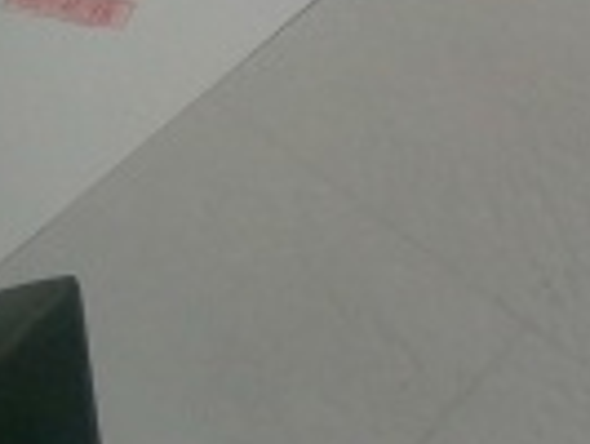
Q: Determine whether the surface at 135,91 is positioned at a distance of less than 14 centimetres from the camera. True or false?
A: false
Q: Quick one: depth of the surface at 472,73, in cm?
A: I'd say 22.8 centimetres.
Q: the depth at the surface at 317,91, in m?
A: The depth is 0.234 metres.
